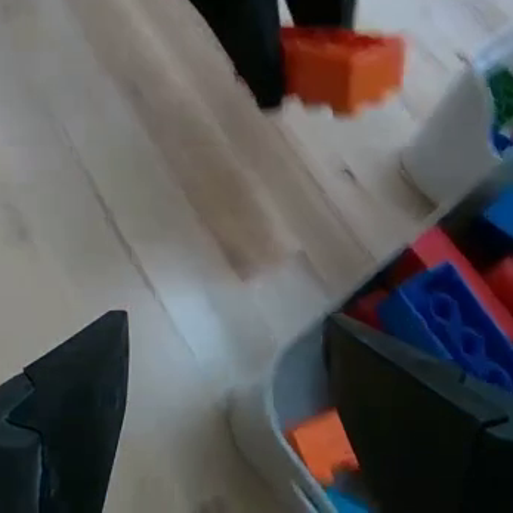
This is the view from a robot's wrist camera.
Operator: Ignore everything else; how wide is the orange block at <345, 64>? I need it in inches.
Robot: 1.7 inches
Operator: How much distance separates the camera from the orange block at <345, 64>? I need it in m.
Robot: 0.175 meters
